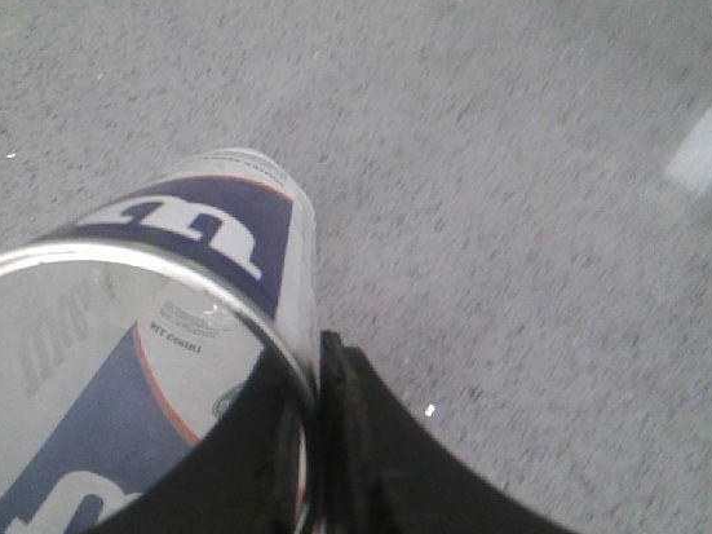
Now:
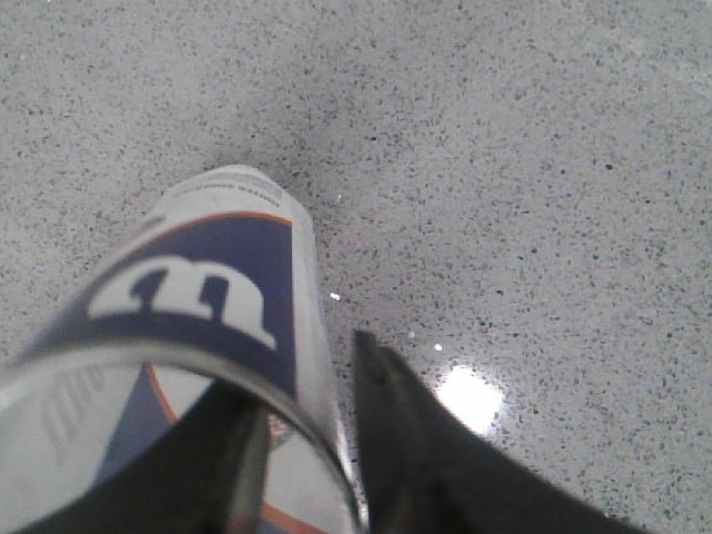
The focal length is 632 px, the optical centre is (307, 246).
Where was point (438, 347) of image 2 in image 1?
[431, 408]
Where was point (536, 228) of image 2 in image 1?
[524, 308]
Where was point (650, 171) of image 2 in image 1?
[624, 269]
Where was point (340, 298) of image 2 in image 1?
hidden
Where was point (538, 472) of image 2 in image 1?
out of view
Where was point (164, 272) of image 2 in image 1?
moved
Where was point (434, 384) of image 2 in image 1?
hidden
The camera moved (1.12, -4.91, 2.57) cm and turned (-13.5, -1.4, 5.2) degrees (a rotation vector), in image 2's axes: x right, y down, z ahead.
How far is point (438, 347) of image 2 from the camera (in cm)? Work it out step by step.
Match in image 1: (431, 408)
Lens distortion: small
With the camera's turn undone = (431, 408) rotated by (13.5, 1.4, -5.2) degrees = (450, 244)
Parallax in y = 244 - 347 = -103 px
Pixels from centre = 244 - 246 = -2 px
Depth = (focal length * move down - pixels from centre * move ahead) / parallax = (632 * (-4.91) - (-2) * 2.57) / (-103) = (-3103.12 - (-5.14)) / (-103) = -3097.98 / (-103) = 30.1 cm
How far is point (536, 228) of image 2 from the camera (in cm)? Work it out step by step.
Match in image 1: (524, 308)
Lens distortion: small
With the camera's turn undone = (524, 308) rotated by (13.5, 1.4, -5.2) degrees = (541, 137)
Parallax in y = 137 - 228 = -91 px
Pixels from centre = 137 - 246 = -109 px
Depth = (focal length * move down - pixels from centre * move ahead) / parallax = (632 * (-4.91) - (-109) * 2.57) / (-91) = (-3103.12 - (-280.13)) / (-91) = -2822.99 / (-91) = 31.0 cm
